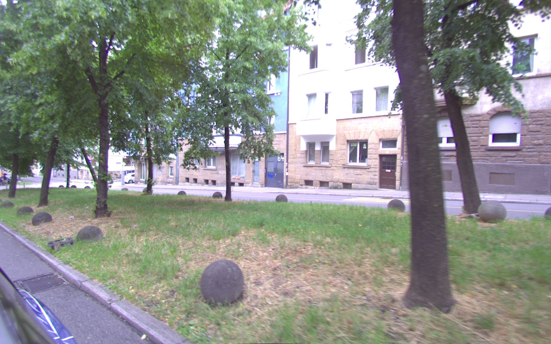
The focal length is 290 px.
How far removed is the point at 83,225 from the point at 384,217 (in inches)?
296

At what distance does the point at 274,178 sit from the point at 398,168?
984 centimetres

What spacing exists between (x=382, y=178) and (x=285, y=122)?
8.55 meters

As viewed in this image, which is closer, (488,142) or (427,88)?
(427,88)

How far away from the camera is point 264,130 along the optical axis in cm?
1118

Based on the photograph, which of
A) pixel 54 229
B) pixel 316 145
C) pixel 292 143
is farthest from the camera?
pixel 292 143

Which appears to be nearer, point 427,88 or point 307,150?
point 427,88

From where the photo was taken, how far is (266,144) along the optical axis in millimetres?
9815

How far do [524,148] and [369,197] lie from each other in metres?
7.26

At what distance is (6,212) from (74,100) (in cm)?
642

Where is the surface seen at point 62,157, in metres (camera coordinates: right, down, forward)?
(-19.15, -1.23, 26.28)

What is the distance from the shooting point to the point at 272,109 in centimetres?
1153

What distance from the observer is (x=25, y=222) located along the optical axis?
9.00 meters

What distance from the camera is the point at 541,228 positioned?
4740 mm

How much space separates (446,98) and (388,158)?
1312 cm

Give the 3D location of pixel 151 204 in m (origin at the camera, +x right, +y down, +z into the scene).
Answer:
(-4.51, 1.22, 10.74)

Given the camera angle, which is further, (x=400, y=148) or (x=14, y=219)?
(x=400, y=148)

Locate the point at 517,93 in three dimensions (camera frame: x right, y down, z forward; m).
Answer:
(11.66, -3.58, 13.55)

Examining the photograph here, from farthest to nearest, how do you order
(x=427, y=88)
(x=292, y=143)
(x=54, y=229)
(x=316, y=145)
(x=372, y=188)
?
1. (x=292, y=143)
2. (x=316, y=145)
3. (x=372, y=188)
4. (x=54, y=229)
5. (x=427, y=88)

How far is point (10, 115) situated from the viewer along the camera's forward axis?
1547cm

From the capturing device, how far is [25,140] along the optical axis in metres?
17.5

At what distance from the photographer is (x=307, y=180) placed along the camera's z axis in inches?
836

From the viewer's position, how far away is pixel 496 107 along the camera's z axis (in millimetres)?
13921
